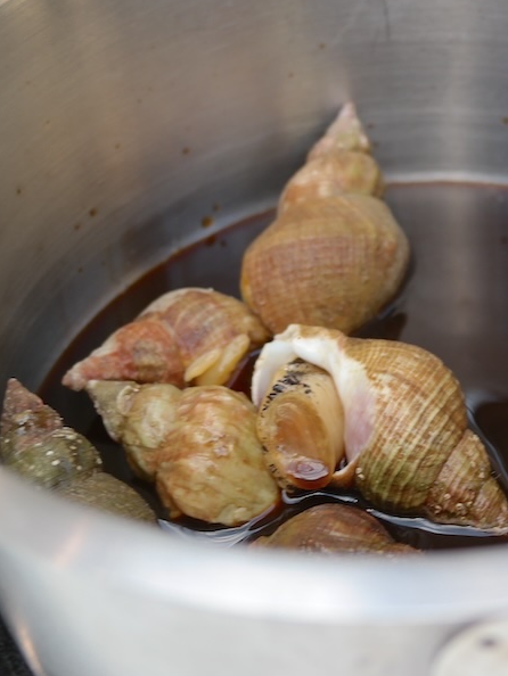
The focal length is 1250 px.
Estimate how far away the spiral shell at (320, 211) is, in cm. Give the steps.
Edges: (366, 134), (245, 304)
True size ≈ 5.6 cm
Size in the image = sqrt((366 - 245)^2 + (304 - 134)^2) = 209 px
Depth = focal length * true size / size in the image = 1250 * 5.6 / 209 = 33.5 cm
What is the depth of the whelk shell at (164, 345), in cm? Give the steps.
Edges: (61, 381), (269, 333)
True size ≈ 5.2 cm
Size in the image = sqrt((269 - 61)^2 + (381 - 333)^2) = 213 px
Depth = focal length * true size / size in the image = 1250 * 5.2 / 213 = 30.5 cm
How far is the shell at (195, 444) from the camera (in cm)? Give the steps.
Edges: (88, 384), (278, 503)
True size ≈ 5.1 cm
Size in the image = sqrt((278 - 88)^2 + (503 - 384)^2) = 224 px
Depth = focal length * true size / size in the image = 1250 * 5.1 / 224 = 28.5 cm
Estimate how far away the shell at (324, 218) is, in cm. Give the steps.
Edges: (366, 135), (245, 304)
True size ≈ 5.6 cm
Size in the image = sqrt((366 - 245)^2 + (304 - 135)^2) = 208 px
Depth = focal length * true size / size in the image = 1250 * 5.6 / 208 = 33.7 cm
